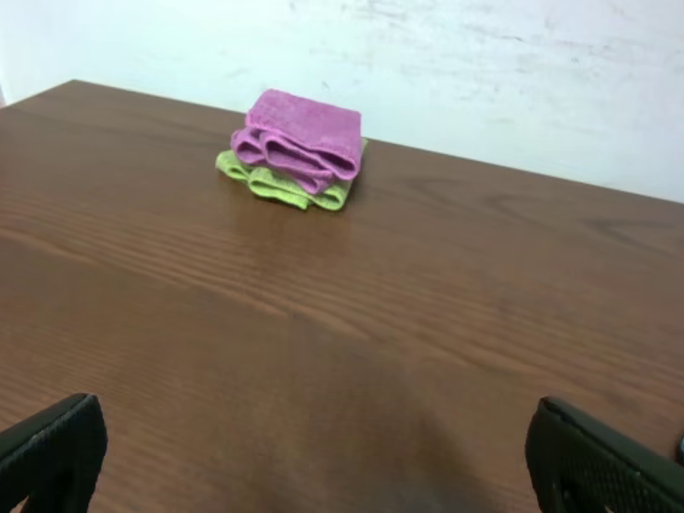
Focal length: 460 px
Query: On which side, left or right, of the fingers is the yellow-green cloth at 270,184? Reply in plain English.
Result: Left for the yellow-green cloth at 270,184.
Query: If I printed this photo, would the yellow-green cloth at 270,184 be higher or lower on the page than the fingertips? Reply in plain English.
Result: In the photo, the yellow-green cloth at 270,184 appears higher than the fingertips.
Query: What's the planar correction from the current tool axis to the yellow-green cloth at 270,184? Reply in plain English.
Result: The gripper should go 4.1 cm to the left and 6.0 cm down.
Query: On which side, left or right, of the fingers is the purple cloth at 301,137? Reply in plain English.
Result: Left for the purple cloth at 301,137.
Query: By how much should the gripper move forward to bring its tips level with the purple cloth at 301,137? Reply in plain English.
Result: Still 36.0 cm.
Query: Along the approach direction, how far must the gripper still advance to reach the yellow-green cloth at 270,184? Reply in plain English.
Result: 35.6 cm in the pointing direction.
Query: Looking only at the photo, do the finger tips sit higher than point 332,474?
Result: Yes.
